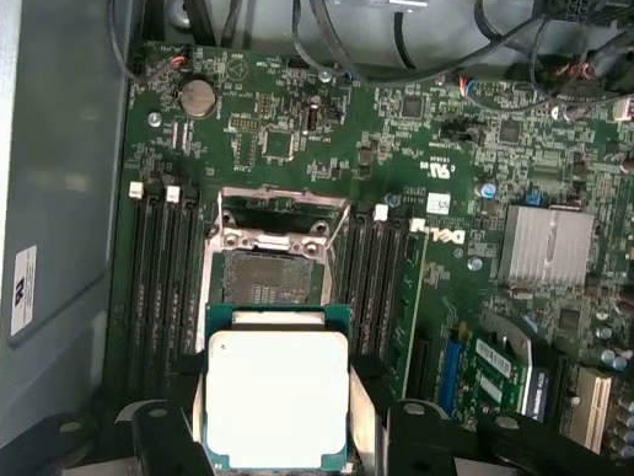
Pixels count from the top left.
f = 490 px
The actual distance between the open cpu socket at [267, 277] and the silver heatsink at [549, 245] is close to 0.165 meters.
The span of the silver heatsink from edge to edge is 0.048 meters.
